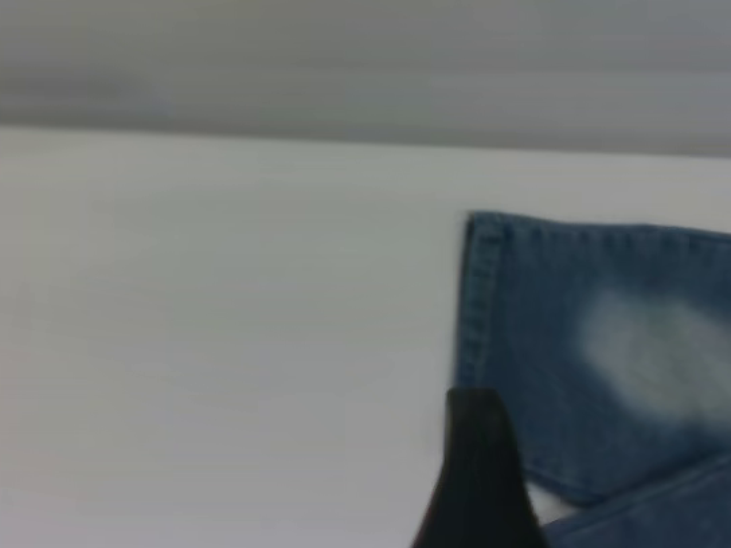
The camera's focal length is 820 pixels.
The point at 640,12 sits 25.1 in from the camera.
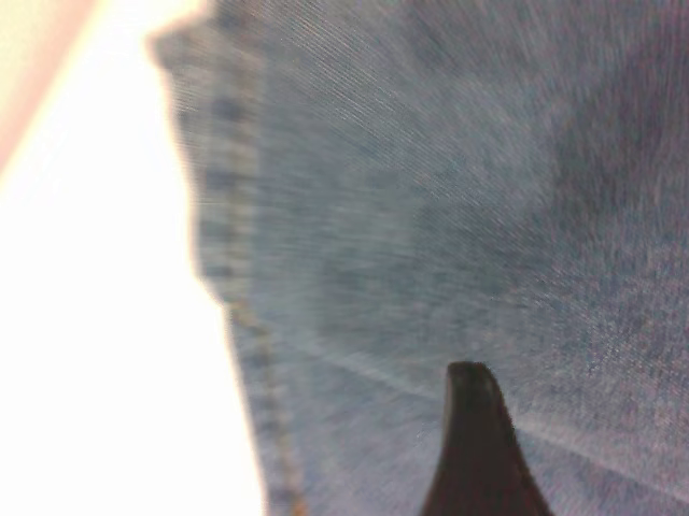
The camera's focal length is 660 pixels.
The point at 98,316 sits 11.4 in from the camera.
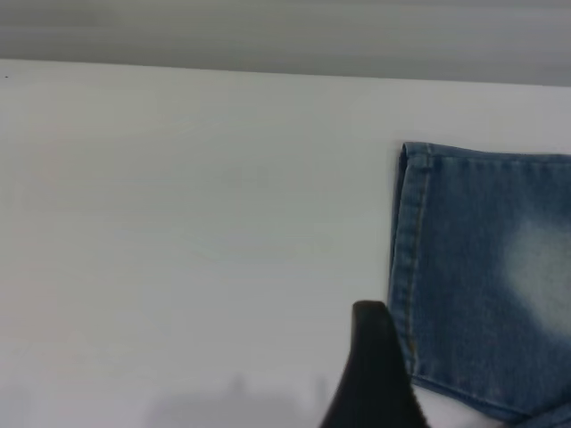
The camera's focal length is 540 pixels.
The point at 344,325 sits 16.2 in from the camera.
